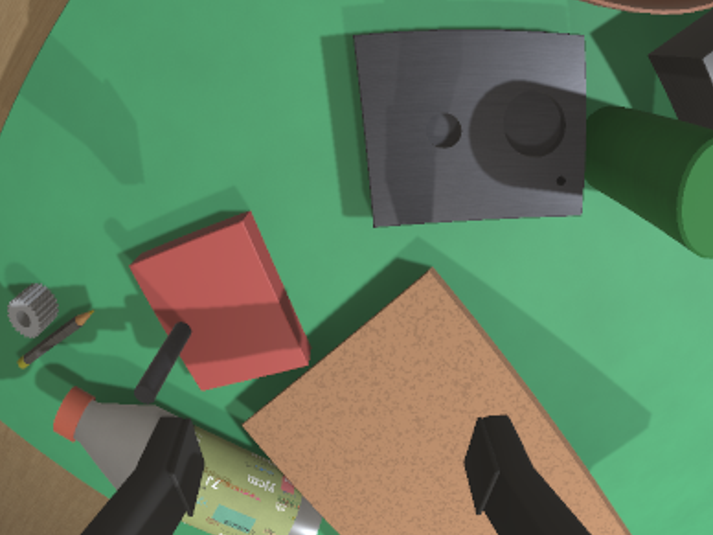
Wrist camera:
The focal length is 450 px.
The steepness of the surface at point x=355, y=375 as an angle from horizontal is 23°.
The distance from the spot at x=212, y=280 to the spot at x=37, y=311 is 0.106 meters.
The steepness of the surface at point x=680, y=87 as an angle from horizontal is 90°.
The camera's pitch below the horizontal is 66°.
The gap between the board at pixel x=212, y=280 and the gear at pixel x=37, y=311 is 0.067 meters.
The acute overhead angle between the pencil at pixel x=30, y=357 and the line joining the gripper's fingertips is 29°.
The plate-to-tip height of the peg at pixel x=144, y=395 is 0.048 meters.
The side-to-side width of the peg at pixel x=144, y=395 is 0.009 meters.
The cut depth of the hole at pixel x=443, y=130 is 0.005 meters.
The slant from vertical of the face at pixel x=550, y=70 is 90°.
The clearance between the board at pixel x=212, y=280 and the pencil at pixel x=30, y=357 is 0.043 meters.
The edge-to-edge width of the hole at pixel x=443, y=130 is 0.014 meters.
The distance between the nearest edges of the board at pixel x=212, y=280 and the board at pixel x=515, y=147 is 0.049 meters.
